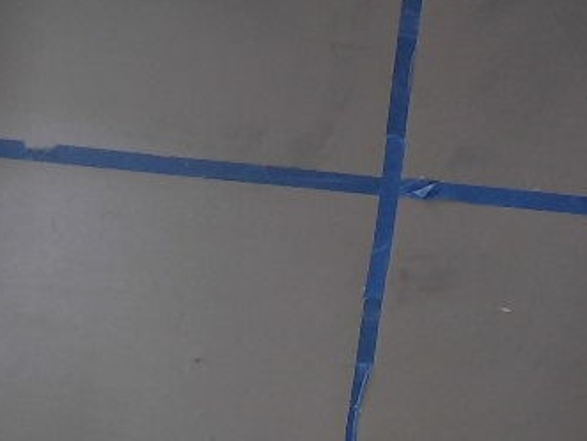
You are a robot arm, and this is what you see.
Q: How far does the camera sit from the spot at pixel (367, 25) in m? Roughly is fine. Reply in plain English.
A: 0.41 metres.
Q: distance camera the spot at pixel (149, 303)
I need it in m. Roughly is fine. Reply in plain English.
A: The camera is 0.44 metres from the spot at pixel (149, 303).
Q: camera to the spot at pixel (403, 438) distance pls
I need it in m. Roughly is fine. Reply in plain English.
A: Roughly 0.46 metres from the viewpoint.
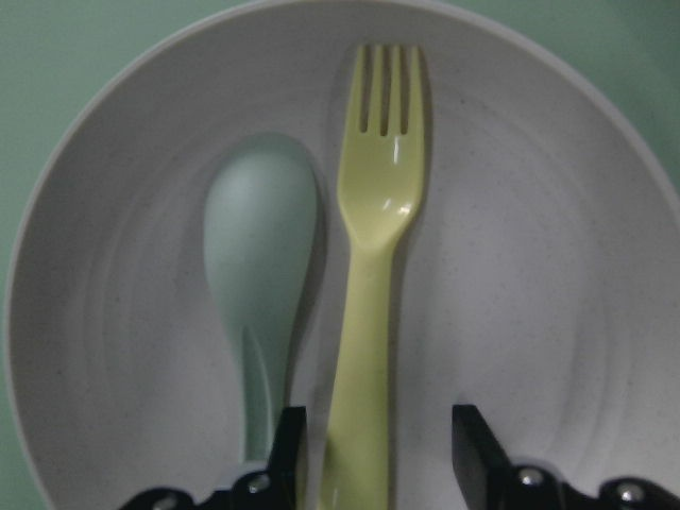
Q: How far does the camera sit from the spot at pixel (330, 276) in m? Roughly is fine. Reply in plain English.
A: 0.16 metres.
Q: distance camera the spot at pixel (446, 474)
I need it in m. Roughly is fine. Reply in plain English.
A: The camera is 0.15 metres from the spot at pixel (446, 474).
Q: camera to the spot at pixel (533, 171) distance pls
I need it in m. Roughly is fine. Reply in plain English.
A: Roughly 0.14 metres from the viewpoint.
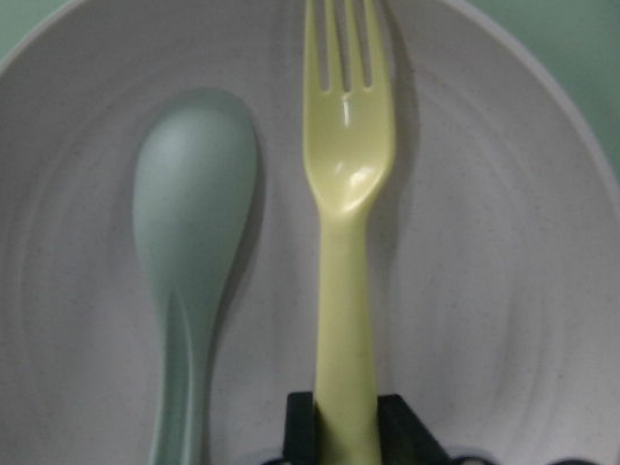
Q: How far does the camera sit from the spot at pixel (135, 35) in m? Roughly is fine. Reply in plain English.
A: 0.15 metres.
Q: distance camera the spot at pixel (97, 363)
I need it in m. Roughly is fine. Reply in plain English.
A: The camera is 0.17 metres from the spot at pixel (97, 363).
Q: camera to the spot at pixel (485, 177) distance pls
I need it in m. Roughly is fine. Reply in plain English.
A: Roughly 0.15 metres from the viewpoint.
